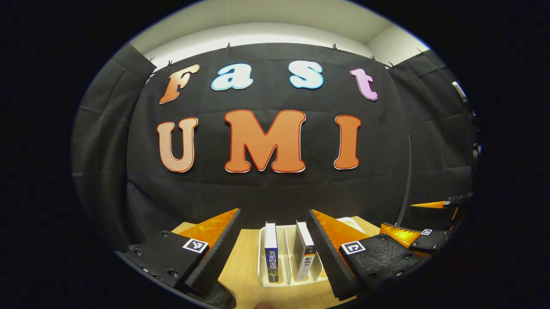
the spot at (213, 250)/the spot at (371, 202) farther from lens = spot at (371, 202)
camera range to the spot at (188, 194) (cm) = 62.7
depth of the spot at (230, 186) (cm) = 63.4
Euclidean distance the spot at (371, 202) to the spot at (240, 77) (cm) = 114.0
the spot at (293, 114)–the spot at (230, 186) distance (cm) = 49.1
